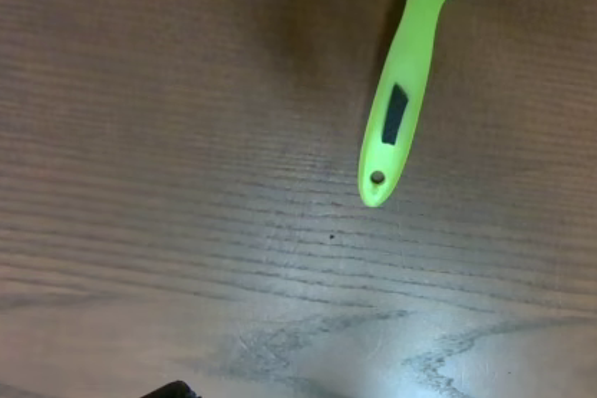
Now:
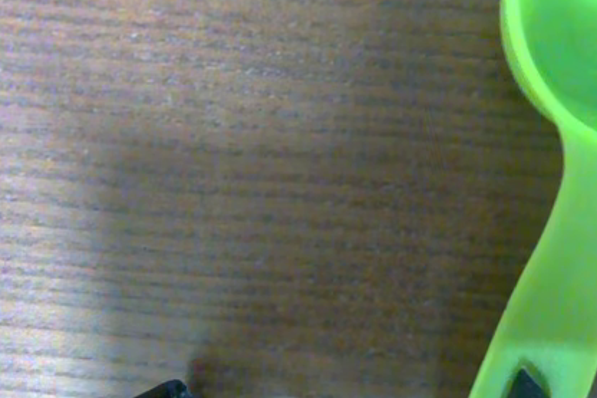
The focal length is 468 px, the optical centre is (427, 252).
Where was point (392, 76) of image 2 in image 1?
out of view
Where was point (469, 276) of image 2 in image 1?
[376, 54]
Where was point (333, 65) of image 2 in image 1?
out of view
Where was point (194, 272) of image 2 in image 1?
[247, 47]
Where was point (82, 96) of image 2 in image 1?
out of view
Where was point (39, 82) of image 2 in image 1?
out of view
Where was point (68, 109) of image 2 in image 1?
out of view
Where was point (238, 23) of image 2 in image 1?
out of view
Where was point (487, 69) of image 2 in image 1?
out of view
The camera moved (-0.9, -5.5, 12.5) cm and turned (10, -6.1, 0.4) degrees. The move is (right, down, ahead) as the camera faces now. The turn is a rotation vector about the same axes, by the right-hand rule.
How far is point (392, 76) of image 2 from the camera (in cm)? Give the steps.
Match in image 1: out of view, so can't triangulate
Depth ≈ 8.7 cm
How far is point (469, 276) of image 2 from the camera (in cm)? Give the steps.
Match in image 1: (376, 54)
Lens distortion: small
With the camera's turn undone = (376, 54) rotated by (-10, 6.1, -0.4) degrees = (427, 146)
Disparity in y = 146 - 276 = -130 px
Pixels from centre = 146 - 252 = -106 px
Depth = (focal length × move down - pixels from centre × move ahead) / disparity = (468 × (-5.5) - (-106) × 12.5) / (-130) = (-2574 - (-1325)) / (-130) = -1249 / (-130) = 9.6 cm
